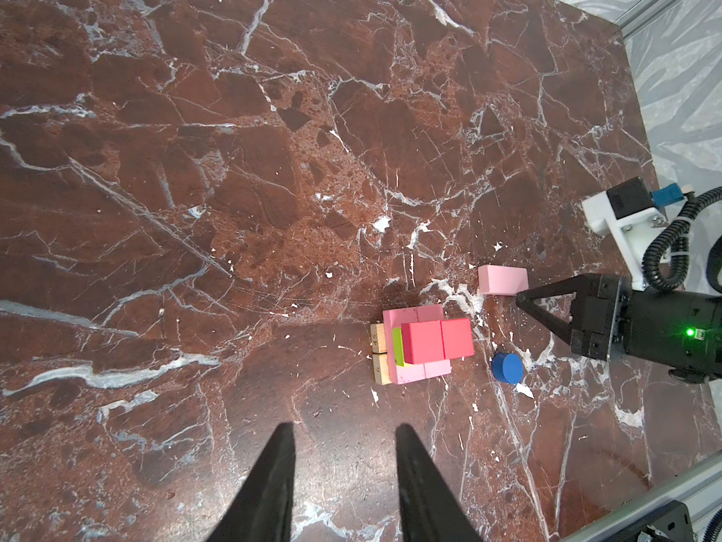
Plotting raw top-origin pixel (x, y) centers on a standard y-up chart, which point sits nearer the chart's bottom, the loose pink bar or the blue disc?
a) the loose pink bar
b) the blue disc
a
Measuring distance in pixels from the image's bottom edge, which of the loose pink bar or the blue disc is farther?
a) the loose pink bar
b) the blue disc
a
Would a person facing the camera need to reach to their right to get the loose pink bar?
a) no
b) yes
a
